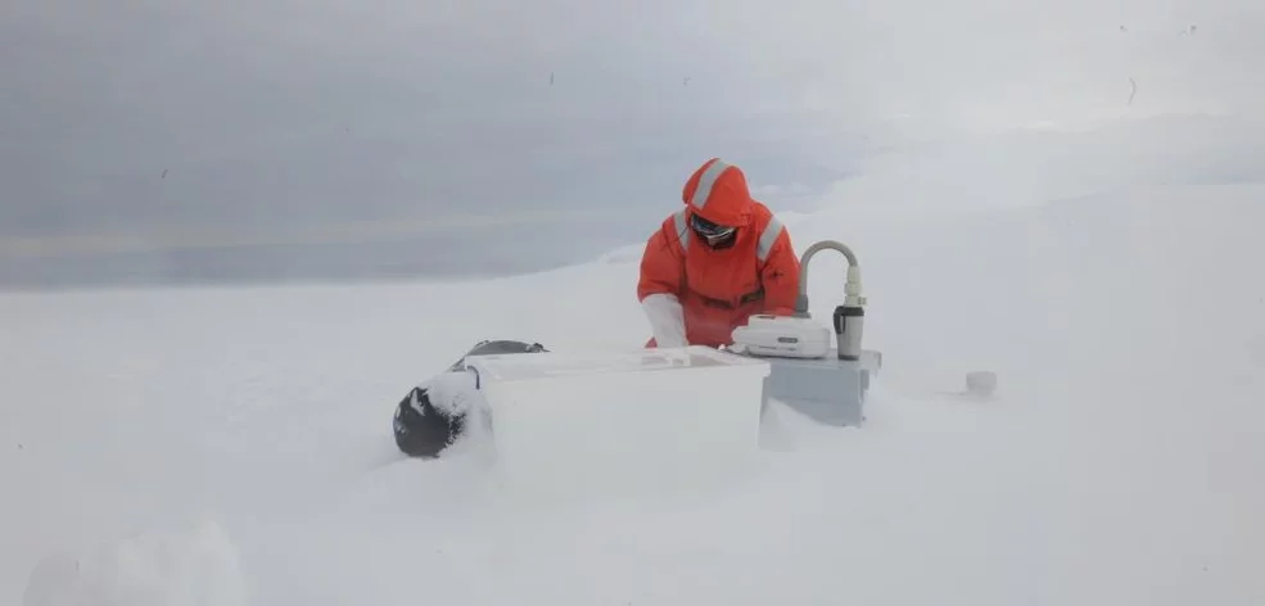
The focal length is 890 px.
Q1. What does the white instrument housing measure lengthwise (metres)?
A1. 0.30 m

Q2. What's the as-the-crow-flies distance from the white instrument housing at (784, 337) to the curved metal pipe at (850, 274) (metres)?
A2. 0.34 m

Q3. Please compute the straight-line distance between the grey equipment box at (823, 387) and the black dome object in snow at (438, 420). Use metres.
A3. 1.12 m

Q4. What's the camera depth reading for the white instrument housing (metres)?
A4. 2.71 m

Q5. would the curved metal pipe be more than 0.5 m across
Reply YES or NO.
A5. NO

